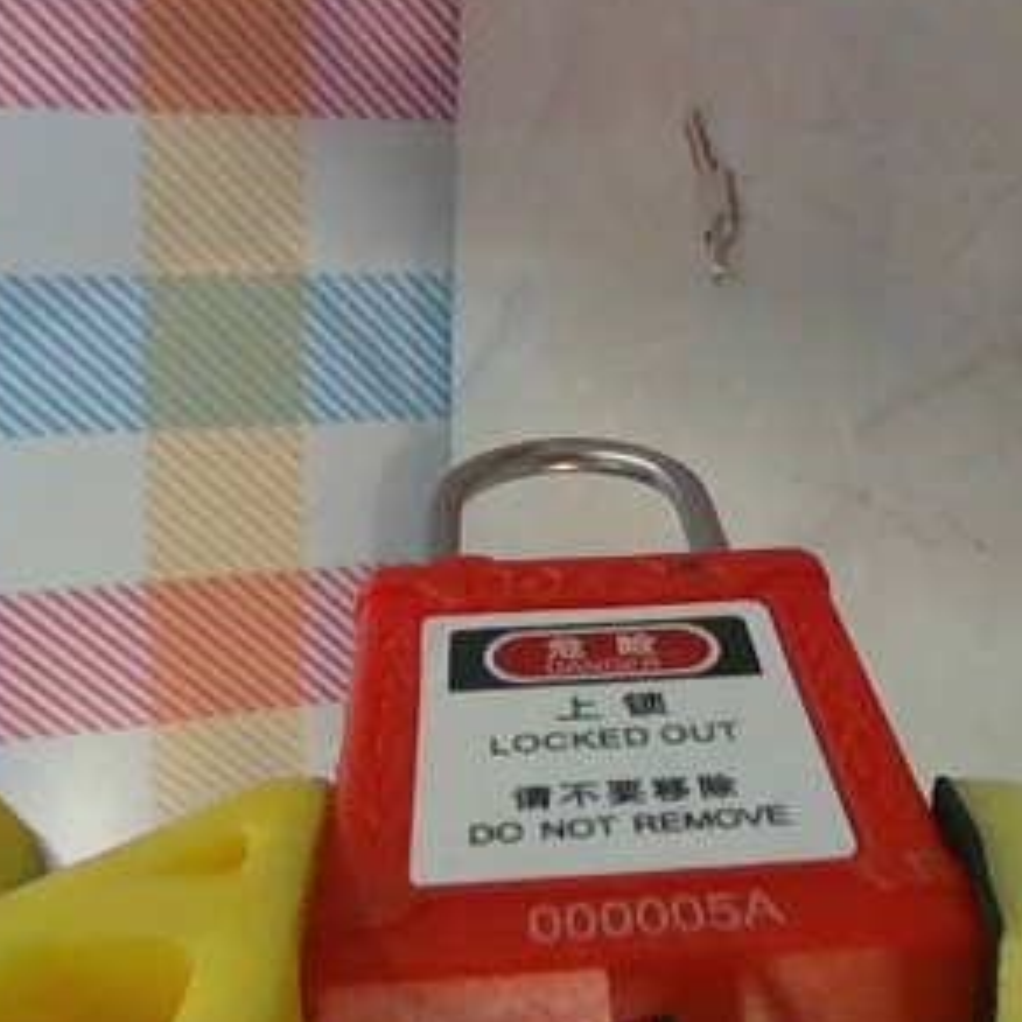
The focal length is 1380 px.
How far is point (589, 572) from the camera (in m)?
0.11
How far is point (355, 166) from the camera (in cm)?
77.1
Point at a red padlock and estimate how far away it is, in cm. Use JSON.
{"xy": [645, 911], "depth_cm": 7.7}
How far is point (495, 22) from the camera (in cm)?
66.6
